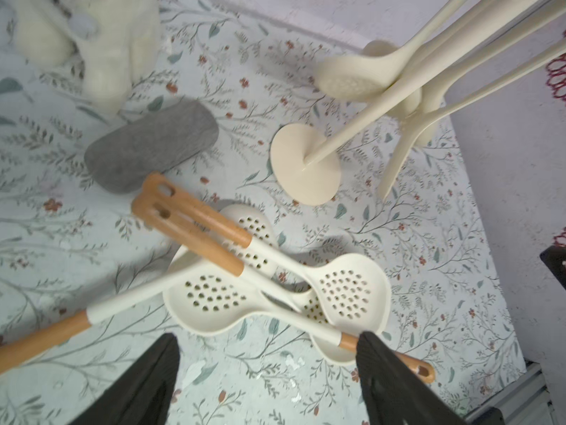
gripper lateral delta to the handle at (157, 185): 0.107m to the left
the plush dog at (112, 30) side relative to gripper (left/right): left
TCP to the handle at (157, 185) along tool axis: 0.144m
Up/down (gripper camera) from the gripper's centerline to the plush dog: up
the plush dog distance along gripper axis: 0.224m
